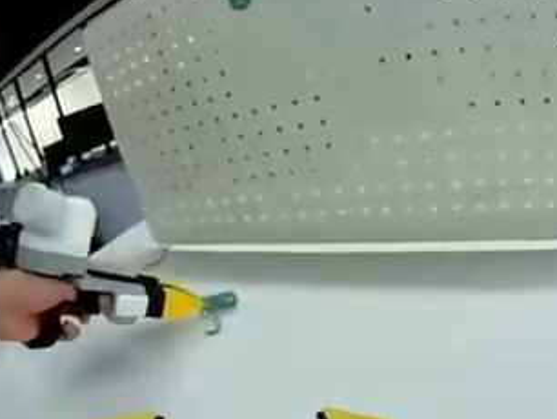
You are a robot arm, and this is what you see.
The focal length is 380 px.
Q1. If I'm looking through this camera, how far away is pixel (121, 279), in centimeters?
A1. Looks like 33.7 cm.

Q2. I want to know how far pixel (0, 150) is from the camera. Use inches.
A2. The camera is 201.1 in from pixel (0, 150).

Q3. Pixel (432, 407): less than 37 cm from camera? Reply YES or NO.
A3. YES.

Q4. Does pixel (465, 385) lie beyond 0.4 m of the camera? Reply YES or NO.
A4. NO.

